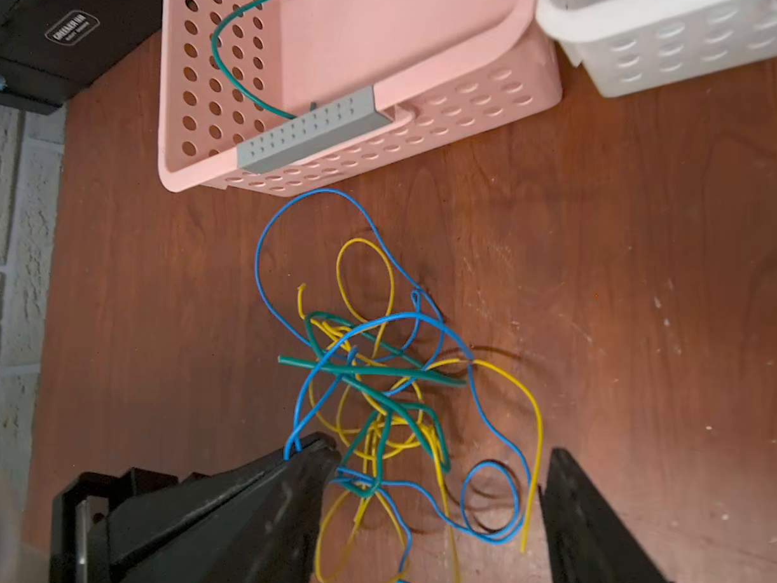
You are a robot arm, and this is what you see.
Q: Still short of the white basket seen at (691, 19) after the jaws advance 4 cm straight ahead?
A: yes
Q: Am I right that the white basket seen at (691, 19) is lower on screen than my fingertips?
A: no
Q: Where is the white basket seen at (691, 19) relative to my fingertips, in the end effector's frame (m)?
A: right: 0.073 m; up: 0.084 m; forward: 0.074 m
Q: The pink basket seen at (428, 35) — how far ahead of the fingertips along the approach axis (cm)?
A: 21.2 cm
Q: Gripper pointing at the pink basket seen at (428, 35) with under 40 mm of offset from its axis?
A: no
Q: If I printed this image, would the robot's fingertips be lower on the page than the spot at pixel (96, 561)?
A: no
